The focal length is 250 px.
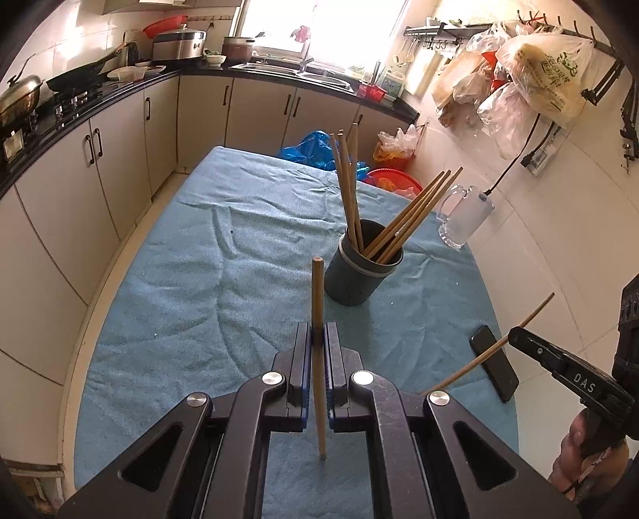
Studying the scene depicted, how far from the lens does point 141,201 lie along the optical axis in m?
1.106

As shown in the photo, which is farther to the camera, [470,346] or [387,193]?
[387,193]

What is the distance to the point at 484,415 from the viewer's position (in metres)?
0.288

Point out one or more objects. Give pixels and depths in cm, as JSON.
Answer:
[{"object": "blue bag", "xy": [312, 150], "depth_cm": 88.8}, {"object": "red basin", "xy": [395, 180], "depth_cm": 97.0}, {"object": "blue towel-covered table", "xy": [192, 280], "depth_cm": 29.9}, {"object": "dark round holder", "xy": [356, 276], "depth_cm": 30.3}]

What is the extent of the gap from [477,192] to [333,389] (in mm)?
603

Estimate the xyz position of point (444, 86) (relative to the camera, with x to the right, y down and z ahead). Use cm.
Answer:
(57.1, -81.3, 77.4)

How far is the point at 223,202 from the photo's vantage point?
406 mm

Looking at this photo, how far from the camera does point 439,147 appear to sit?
95.3cm

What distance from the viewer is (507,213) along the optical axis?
0.574 m

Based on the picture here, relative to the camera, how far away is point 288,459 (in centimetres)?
20.2

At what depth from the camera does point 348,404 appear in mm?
66

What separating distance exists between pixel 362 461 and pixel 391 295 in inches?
10.26

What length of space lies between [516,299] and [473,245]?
26.4cm

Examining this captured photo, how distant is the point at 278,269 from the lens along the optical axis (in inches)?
13.99

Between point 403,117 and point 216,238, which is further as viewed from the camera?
point 403,117

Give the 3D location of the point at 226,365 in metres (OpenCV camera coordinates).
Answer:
(-0.104, 0.113, 0.250)

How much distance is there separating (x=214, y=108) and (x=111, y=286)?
1145mm
